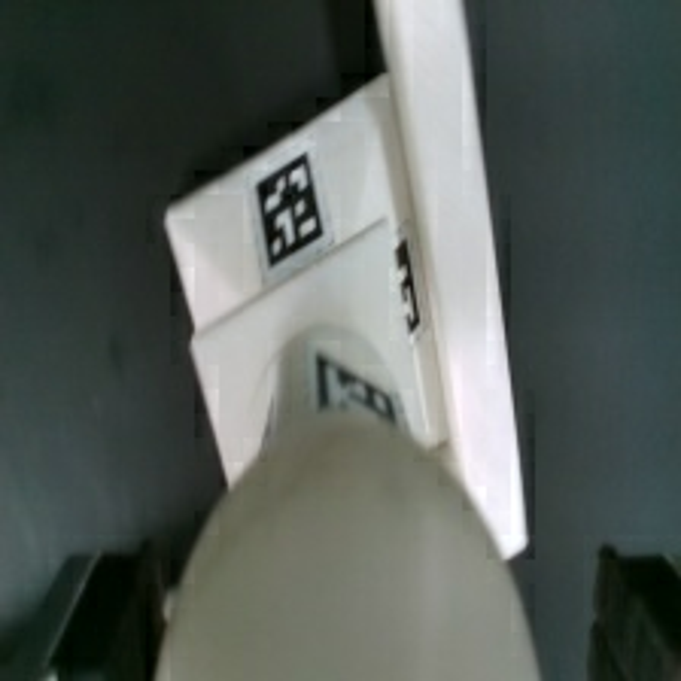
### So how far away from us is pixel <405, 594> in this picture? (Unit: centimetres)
The depth is 6.5 cm.

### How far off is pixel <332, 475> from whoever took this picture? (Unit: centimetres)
7.3 cm, roughly.

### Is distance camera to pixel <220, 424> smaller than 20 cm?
Yes.

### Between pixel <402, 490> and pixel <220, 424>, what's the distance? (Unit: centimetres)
It comes to 7.4 cm.

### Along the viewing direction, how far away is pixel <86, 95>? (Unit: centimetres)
It's 17.2 cm away.

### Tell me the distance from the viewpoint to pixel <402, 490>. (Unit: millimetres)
71 mm.

